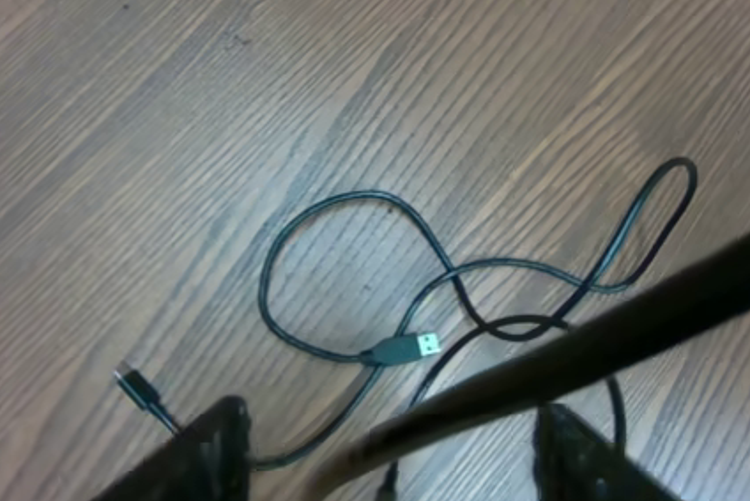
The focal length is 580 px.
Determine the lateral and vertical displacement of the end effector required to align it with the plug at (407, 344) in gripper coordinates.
The gripper should go 0.5 cm right and 14.2 cm down.
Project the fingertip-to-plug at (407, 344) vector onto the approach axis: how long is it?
20.5 cm in the pointing direction.
